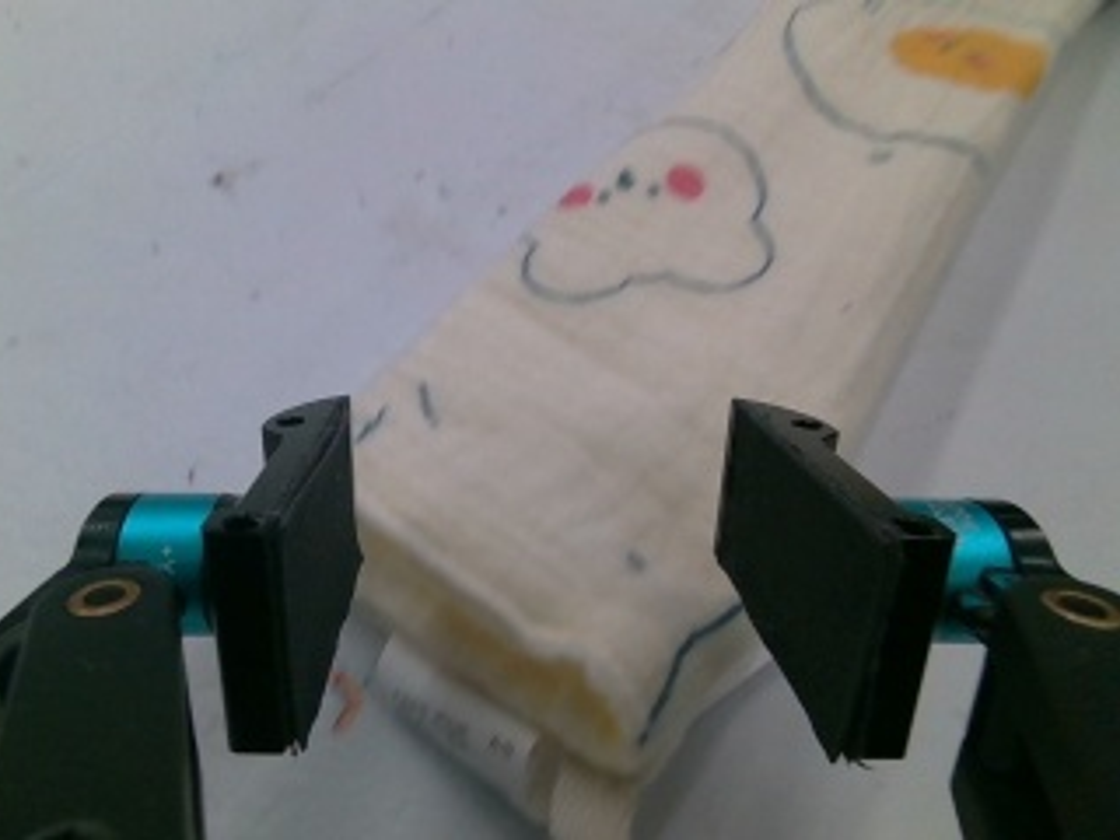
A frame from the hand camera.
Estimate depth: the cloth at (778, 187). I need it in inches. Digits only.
6.4
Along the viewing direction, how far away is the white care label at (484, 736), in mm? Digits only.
113
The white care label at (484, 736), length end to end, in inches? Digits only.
1.1
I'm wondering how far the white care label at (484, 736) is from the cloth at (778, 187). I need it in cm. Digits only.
12.6
